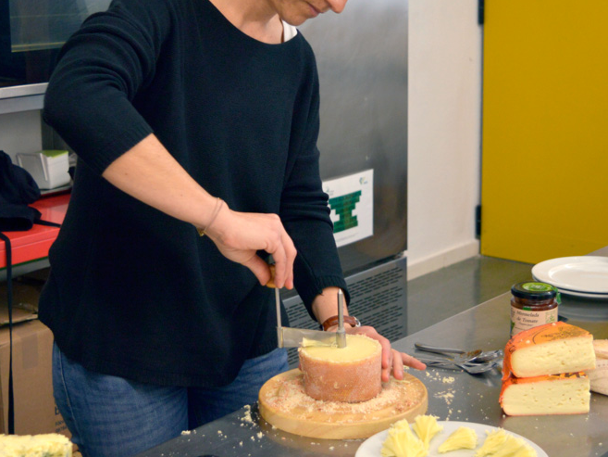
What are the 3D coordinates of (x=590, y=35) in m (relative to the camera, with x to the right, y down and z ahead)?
(1.35, -0.91, 4.50)

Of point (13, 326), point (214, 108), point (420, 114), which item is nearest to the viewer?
point (214, 108)

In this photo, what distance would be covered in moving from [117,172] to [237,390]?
0.50 metres

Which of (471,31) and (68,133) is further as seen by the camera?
(471,31)

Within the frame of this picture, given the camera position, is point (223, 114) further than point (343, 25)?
No

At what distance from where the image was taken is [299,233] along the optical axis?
1.67 m

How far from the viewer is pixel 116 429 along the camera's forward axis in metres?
1.50

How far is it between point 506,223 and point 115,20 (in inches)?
155

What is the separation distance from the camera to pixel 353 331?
60.6 inches

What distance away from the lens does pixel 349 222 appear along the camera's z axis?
3.12m

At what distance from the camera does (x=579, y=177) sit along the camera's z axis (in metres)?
4.67

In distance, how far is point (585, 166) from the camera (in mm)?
4645

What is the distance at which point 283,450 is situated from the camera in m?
1.29

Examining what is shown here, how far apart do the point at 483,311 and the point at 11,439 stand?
997 mm

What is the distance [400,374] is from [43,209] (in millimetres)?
1585

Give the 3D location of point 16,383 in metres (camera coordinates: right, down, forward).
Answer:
(-0.75, 0.40, 2.52)

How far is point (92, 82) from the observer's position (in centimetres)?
124

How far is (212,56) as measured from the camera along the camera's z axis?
144 cm

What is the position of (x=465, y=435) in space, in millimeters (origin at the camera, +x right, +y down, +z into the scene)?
(207, 263, 1249)

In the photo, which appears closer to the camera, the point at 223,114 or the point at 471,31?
the point at 223,114

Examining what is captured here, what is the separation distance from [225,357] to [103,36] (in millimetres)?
541

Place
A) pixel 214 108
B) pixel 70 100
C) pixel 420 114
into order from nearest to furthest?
pixel 70 100
pixel 214 108
pixel 420 114

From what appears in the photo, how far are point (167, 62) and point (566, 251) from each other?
148 inches
